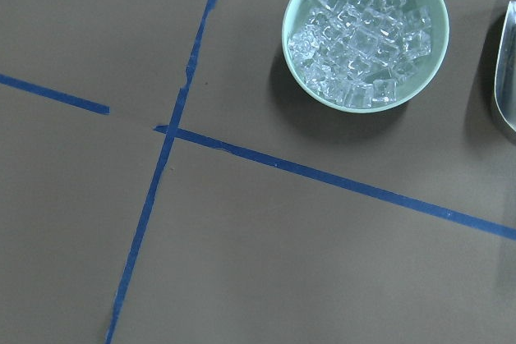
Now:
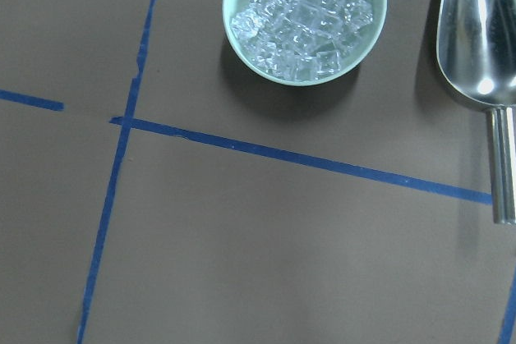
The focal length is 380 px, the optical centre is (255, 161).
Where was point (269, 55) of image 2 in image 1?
[323, 78]
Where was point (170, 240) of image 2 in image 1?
[205, 252]
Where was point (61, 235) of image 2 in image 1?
[96, 237]
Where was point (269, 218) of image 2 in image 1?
[307, 240]
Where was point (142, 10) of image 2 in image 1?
[195, 21]
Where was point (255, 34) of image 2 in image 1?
[310, 57]
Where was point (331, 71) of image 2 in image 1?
[386, 100]
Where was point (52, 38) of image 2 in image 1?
[103, 42]
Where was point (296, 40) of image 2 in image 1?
[351, 65]
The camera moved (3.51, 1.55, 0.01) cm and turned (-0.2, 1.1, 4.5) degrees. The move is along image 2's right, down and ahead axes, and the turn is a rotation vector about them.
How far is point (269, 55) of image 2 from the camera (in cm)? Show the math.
Match in image 1: (323, 78)
Lens distortion: small
Without the rotation = (323, 78) rotated by (0.2, -1.1, -4.5) degrees = (309, 72)
Shift in x = 309 - 269 = 40 px
Pixels from centre = 309 - 255 = 54 px
Depth = (focal length * move right - pixels from centre * move ahead) / shift = (380 * 3.51 - 54 * 0.01) / 40 = (1333.8 - 0.54) / 40 = 1333.26 / 40 = 33.3 cm
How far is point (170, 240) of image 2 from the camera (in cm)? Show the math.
Match in image 1: (205, 252)
Lens distortion: small
Without the rotation = (205, 252) rotated by (0.2, -1.1, -4.5) degrees = (205, 255)
Shift in x = 205 - 170 = 35 px
Pixels from centre = 205 - 255 = -50 px
Depth = (focal length * move right - pixels from centre * move ahead) / shift = (380 * 3.51 - (-50) * 0.01) / 35 = (1333.8 - (-0.5)) / 35 = 1334.3 / 35 = 38.1 cm
